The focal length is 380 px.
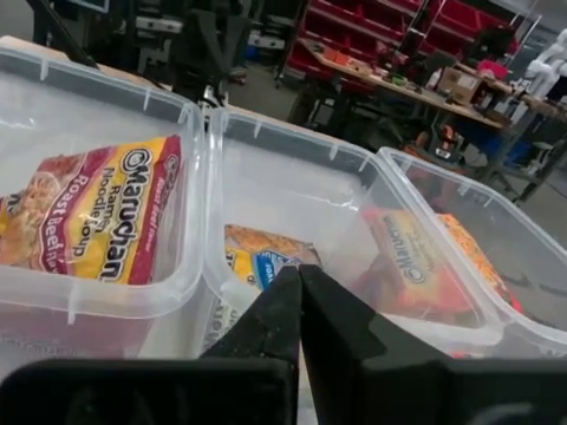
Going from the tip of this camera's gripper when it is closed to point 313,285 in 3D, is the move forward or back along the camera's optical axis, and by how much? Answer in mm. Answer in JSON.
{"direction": "back", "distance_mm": 19}

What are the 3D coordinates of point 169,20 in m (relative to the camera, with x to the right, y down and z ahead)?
(-0.125, -0.209, 0.406)

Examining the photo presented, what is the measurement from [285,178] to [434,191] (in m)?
0.180

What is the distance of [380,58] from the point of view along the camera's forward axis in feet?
10.228

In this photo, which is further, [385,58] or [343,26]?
[343,26]

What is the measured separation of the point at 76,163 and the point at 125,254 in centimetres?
9.2

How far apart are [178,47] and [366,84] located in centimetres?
274.5

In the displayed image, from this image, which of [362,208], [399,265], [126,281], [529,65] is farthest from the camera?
[529,65]

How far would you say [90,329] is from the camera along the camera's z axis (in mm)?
164

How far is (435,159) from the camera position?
2.629 meters

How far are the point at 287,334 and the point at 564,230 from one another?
14.727 feet

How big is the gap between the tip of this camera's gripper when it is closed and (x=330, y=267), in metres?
0.357

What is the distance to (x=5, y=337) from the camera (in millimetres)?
163

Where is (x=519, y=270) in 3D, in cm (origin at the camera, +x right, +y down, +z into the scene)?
(24.6, 6.1, 41.5)

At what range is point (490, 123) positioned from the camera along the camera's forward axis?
10.578 ft

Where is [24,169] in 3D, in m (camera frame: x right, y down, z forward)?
(-0.239, -0.040, 0.334)

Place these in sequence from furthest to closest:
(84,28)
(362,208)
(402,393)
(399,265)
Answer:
(84,28), (362,208), (399,265), (402,393)

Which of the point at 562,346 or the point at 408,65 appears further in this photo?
the point at 408,65

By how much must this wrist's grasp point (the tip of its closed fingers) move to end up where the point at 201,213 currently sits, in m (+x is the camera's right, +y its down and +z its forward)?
(-0.049, -0.018, 0.100)

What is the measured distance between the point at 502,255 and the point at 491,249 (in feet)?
0.049

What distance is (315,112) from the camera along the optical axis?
9.391 ft

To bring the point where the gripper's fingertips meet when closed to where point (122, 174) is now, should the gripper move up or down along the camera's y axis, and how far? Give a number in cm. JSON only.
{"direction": "up", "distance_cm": 4.4}

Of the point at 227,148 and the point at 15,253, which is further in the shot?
the point at 227,148

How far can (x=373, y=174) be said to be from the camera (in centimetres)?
40.7

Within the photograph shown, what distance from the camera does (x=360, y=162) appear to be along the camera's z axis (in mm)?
410

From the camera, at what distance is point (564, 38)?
9.302 ft

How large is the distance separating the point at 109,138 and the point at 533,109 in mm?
3500
